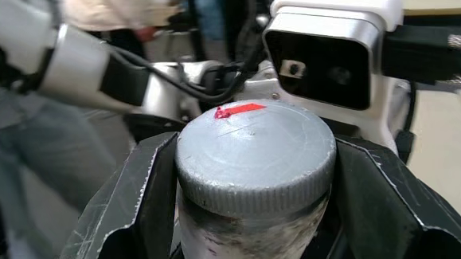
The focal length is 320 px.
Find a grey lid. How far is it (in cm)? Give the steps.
Pixel: (261, 162)
Endpoints: (176, 158), (334, 158)
Size in pixels = 334 − 176 = 158 px
Actual size ≈ 4.2 cm
Distance from the camera = focal length × actual size / size in pixels = 320 × 4.2 / 158 = 8.5 cm
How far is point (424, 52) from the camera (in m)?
0.100
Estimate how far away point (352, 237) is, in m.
0.079
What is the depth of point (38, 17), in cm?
24.8
